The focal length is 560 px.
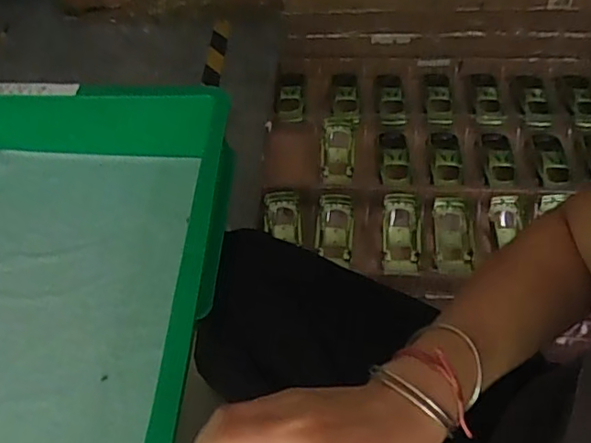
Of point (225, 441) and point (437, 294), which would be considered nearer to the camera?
point (225, 441)

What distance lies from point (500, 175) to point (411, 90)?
22.6 cm

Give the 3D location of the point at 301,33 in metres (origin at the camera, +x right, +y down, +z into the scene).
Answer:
(0.011, -0.332, 0.980)

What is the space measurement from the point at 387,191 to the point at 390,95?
22.2 cm

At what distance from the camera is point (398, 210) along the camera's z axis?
81.0 cm

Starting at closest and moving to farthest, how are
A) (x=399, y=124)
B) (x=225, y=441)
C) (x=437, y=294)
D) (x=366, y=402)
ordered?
1. (x=225, y=441)
2. (x=366, y=402)
3. (x=437, y=294)
4. (x=399, y=124)

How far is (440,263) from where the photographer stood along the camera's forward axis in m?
0.768

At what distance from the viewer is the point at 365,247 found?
2.747ft

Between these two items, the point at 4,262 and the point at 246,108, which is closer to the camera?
the point at 4,262

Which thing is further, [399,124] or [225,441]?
[399,124]

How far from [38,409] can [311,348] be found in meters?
0.285

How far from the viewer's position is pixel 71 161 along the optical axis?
52.9 cm

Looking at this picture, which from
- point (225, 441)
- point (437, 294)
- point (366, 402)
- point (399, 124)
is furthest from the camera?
point (399, 124)

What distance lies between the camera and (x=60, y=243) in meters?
0.482

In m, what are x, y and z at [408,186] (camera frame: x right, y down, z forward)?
(0.168, -0.053, 0.829)

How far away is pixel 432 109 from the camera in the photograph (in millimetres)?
912

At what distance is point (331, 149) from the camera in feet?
2.960

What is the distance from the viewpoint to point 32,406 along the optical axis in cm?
39.9

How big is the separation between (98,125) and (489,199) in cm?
54.1

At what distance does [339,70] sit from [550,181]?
414 millimetres

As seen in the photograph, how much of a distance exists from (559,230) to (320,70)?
0.692 m

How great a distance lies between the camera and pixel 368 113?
0.933m

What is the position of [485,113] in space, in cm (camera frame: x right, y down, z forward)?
(30.7, -17.4, 90.0)
